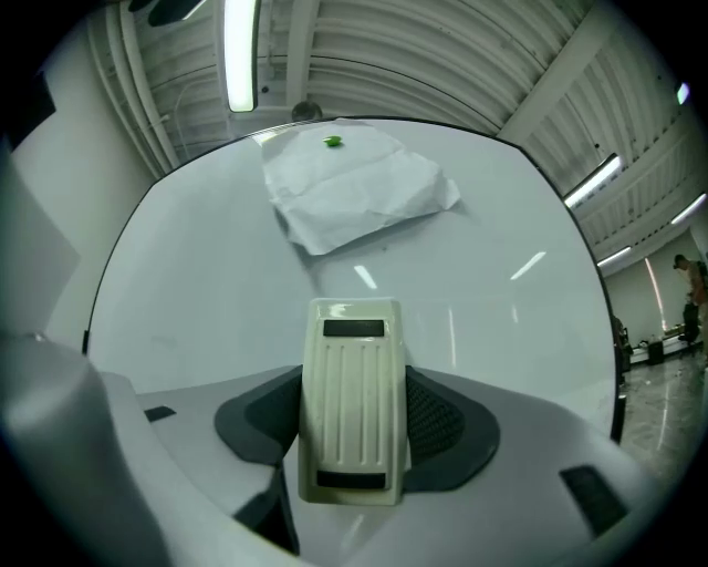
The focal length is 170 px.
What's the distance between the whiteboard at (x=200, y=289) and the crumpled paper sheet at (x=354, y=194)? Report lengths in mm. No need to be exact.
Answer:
191mm.
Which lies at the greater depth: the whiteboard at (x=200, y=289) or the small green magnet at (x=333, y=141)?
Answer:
The small green magnet.
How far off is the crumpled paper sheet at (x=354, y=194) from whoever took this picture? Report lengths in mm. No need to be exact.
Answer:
163mm.
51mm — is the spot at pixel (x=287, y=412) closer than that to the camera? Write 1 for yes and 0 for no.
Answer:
0
